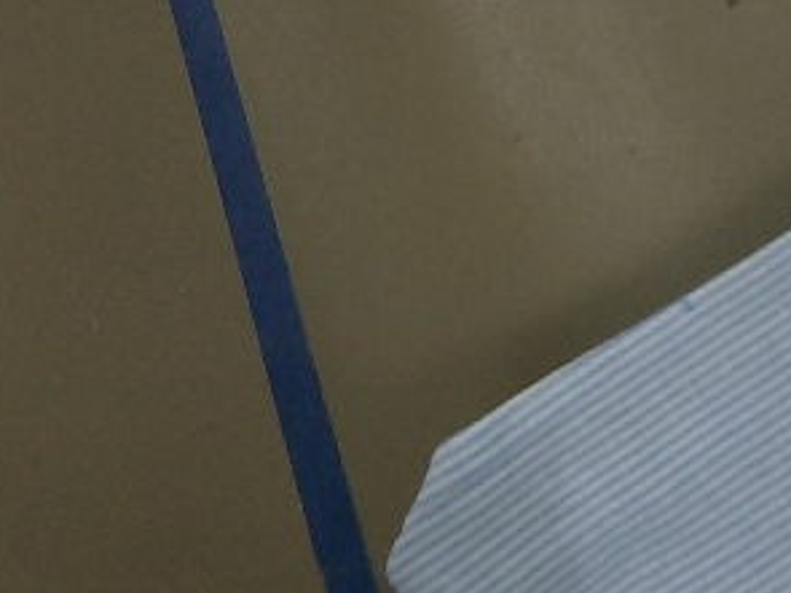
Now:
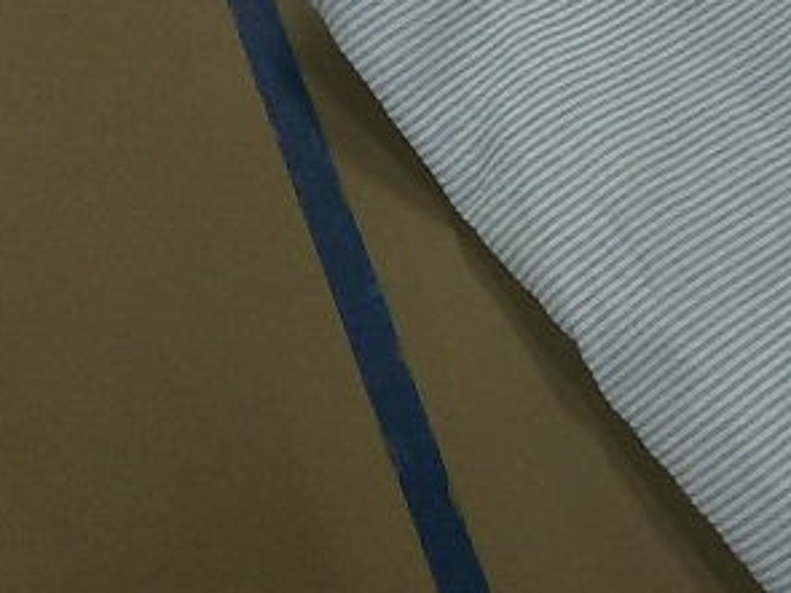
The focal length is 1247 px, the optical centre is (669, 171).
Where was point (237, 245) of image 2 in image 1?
out of view
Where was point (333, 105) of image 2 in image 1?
out of view
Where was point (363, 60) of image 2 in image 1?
out of view
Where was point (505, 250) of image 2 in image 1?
out of view
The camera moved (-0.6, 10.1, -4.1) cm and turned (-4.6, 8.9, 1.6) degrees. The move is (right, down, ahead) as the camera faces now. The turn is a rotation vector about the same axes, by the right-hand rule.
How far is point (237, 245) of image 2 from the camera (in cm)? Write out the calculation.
In image 1: out of view, so can't triangulate
Estimated depth: about 26.8 cm
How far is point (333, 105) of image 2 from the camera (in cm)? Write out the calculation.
In image 1: out of view, so can't triangulate
Estimated depth: about 28.0 cm
